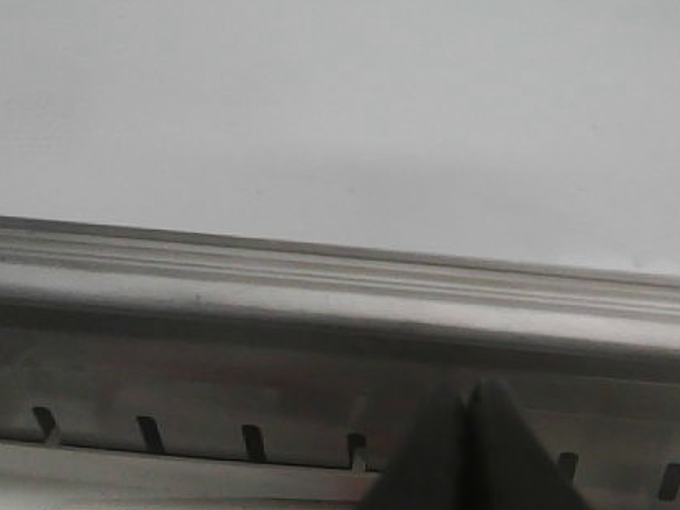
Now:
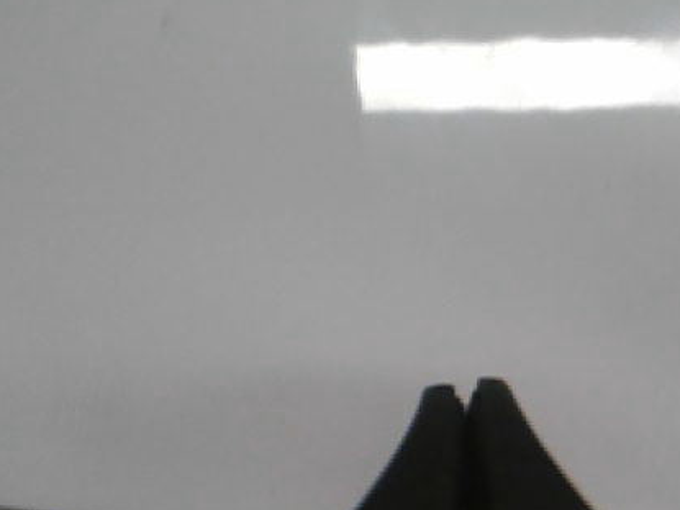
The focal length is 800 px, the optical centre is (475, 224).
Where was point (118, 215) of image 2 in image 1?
out of view
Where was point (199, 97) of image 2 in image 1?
out of view
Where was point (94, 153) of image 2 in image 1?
out of view
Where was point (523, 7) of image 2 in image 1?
out of view
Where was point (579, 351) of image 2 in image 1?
[598, 34]
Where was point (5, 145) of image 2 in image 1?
out of view
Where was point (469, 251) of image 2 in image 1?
out of view
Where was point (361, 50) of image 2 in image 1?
out of view
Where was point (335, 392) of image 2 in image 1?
[319, 84]
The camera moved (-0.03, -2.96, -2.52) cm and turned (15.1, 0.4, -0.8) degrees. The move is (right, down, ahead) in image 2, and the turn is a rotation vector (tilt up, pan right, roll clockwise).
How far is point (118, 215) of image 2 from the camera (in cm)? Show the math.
In image 1: out of view, so can't triangulate
Estimated depth ≈ 24.5 cm
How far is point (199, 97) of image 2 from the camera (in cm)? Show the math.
In image 1: out of view, so can't triangulate
Estimated depth ≈ 25.9 cm
